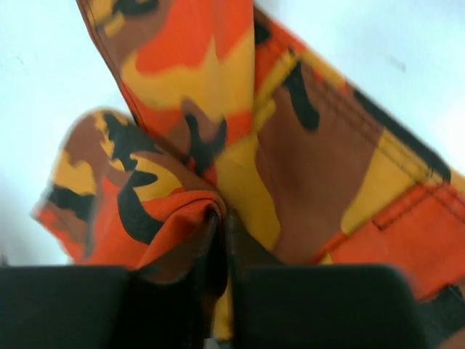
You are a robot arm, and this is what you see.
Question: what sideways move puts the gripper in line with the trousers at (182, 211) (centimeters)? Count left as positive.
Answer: 2.2

